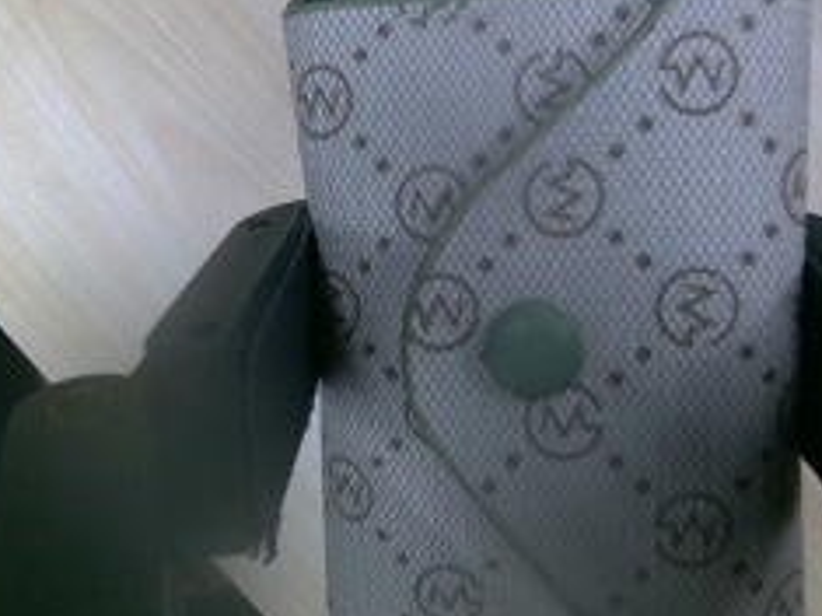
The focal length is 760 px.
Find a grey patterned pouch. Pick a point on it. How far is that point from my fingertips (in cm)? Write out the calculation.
Where the fingertips would meet: at (527, 253), depth ≈ 11.2 cm
Grey patterned pouch: at (554, 113), depth ≈ 7.7 cm
Ahead = object depth - fingertip depth = 7.7 - 11.2 = -3.5 cm
Right of the fingertips ≈ 0.0 cm
Down from the fingertips ≈ -1.6 cm
Total distance = sqrt(ahead^2 + right^2 + down^2) = sqrt((-3.5)^2 + 0.0^2 + (-1.6)^2) = 3.8 cm
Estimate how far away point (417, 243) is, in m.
0.083
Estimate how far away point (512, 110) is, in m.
0.080
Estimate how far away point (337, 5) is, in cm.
8.1
